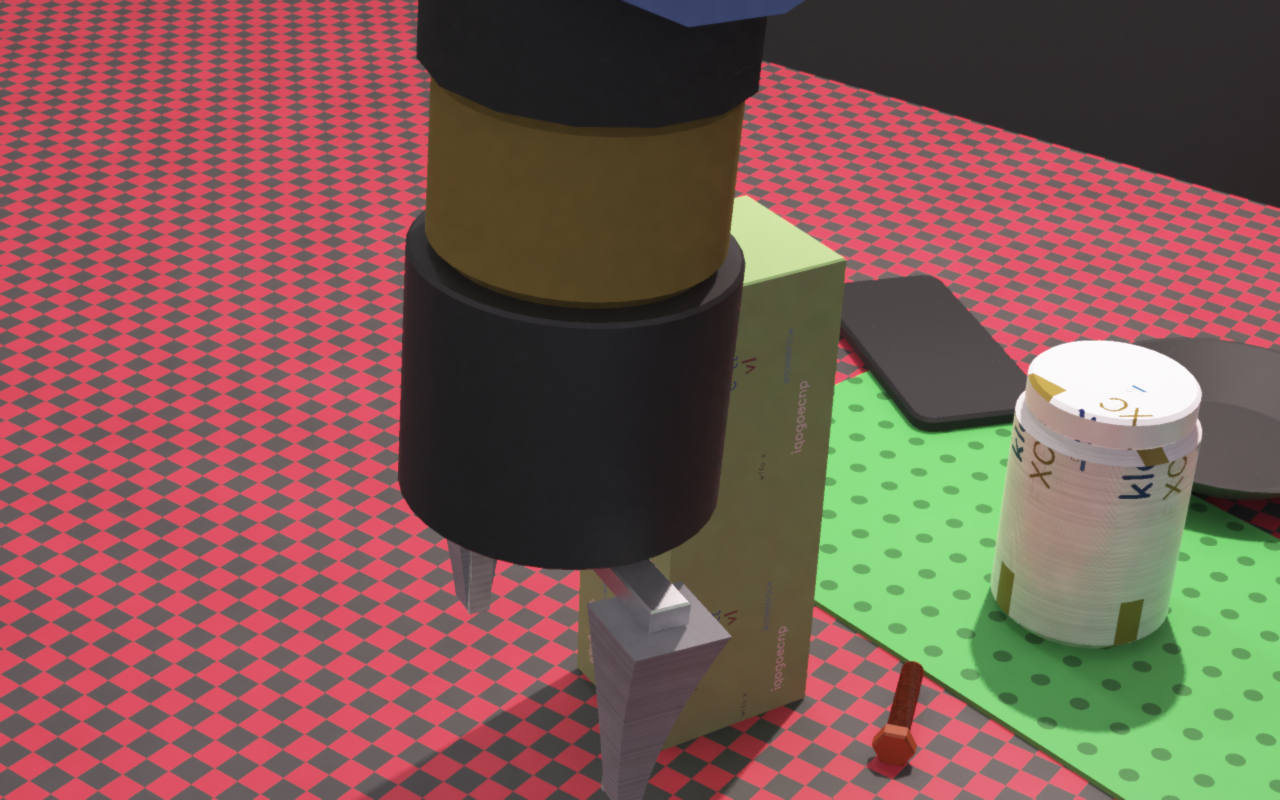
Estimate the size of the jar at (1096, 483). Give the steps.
Physical span ≈ 13.4 cm
Endpoints: (1068, 645), (1122, 343)
Span in the image = √((1122 - 1068)² + (645 - 343)²) = 307 px
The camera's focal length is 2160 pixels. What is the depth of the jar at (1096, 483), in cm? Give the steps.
Depth = focal length · physical span / span in the image = 2160 · 13.4 / 307 = 94.3 cm
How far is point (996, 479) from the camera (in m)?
1.073
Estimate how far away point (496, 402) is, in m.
0.440
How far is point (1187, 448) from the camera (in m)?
0.910
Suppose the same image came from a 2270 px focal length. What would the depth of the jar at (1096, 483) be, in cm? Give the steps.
Depth = focal length · physical span / span in the image = 2270 · 13.4 / 307 = 99.1 cm
